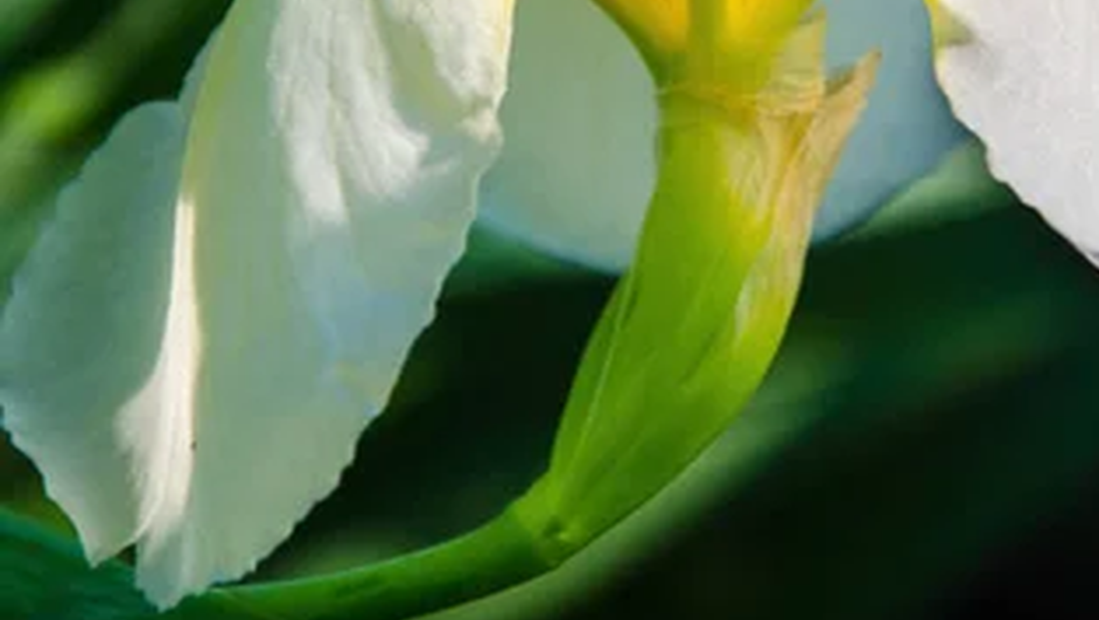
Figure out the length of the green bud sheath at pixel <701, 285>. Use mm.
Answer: 44 mm
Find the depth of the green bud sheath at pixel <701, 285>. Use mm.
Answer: 356 mm
